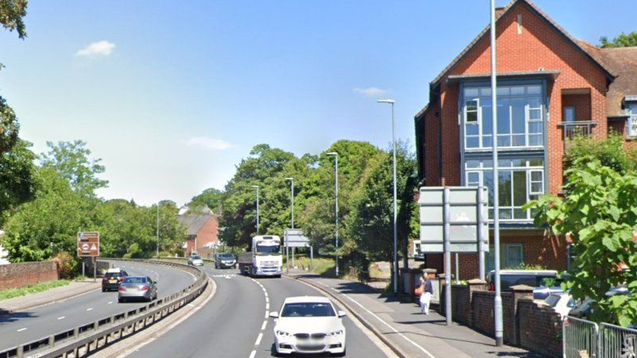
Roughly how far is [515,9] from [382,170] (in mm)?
11972

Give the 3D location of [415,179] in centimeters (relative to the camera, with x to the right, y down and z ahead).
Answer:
(592, 5, 4645)

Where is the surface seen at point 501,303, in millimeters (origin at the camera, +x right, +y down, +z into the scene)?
(4976, 3395, 20835)

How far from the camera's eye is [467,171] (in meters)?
39.9

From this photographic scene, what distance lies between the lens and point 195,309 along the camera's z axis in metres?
36.6

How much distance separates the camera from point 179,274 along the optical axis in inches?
3051

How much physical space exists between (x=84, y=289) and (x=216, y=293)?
12772mm

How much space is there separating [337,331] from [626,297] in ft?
23.2

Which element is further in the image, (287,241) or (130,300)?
(287,241)

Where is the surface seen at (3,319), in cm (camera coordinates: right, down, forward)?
(-1369, 614, 3247)

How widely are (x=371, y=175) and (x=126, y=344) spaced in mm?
26610

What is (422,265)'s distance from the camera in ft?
161

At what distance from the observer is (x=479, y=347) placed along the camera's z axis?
67.5ft

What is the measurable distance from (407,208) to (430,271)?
12.5 m

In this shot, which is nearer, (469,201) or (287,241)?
(469,201)

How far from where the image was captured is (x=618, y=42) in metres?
62.8

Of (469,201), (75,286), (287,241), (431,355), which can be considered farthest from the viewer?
(287,241)

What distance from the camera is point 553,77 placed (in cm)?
3983

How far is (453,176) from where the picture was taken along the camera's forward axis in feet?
135

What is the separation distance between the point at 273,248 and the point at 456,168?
29586 millimetres

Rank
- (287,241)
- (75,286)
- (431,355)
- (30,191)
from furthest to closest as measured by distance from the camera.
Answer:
(287,241), (75,286), (30,191), (431,355)

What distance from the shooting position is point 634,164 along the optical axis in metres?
38.3

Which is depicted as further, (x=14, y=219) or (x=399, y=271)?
(x=14, y=219)
